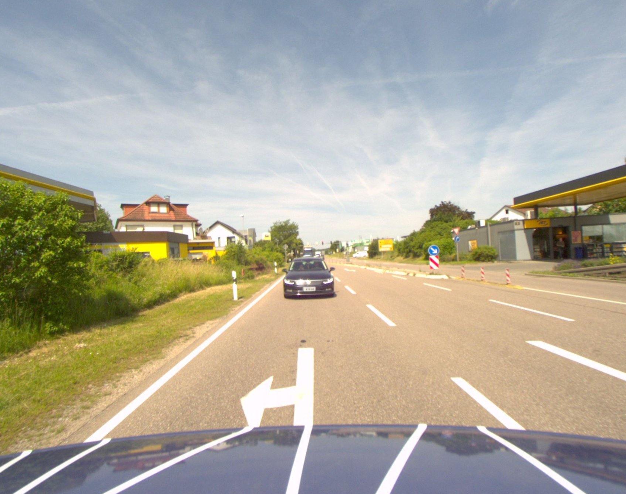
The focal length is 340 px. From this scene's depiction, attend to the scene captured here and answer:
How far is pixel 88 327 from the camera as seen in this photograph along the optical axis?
7.89 metres

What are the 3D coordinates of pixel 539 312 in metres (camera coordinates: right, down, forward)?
(5.82, 1.70, 8.69)

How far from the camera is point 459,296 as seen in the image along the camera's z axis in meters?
12.1

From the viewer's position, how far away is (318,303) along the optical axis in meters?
11.4

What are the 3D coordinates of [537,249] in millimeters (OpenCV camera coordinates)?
(19155, 313, 29124)

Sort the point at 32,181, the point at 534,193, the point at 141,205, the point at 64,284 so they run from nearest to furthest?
1. the point at 64,284
2. the point at 32,181
3. the point at 534,193
4. the point at 141,205

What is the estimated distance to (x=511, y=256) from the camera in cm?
2877

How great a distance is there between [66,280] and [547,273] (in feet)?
69.7

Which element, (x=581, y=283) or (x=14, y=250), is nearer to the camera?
(x=14, y=250)

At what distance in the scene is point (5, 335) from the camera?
6.12 m

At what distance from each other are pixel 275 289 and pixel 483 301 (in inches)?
374

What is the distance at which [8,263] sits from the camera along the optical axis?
6435mm

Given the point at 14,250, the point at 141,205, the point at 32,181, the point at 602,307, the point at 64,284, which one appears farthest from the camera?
the point at 141,205

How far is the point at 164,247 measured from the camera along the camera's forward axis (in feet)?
103

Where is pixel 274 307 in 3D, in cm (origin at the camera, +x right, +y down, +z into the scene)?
(-126, 198, 1082)

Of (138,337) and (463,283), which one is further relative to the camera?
(463,283)

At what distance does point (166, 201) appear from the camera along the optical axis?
4347 centimetres

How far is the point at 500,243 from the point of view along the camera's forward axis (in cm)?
3038

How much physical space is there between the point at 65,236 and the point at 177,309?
186 inches

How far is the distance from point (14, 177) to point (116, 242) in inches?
545

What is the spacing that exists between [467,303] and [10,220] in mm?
11577

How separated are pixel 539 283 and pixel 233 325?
14.3 metres

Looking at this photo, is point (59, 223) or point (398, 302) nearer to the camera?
point (59, 223)
